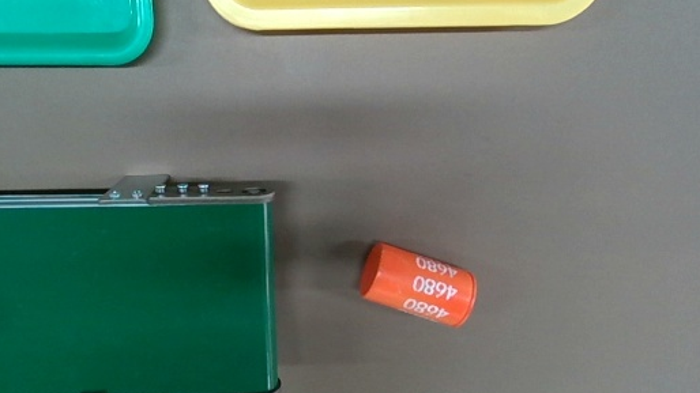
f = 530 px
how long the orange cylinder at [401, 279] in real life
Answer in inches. 3.4 in
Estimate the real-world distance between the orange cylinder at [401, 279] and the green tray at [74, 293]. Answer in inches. 9.2 in
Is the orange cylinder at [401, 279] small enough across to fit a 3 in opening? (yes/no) Yes
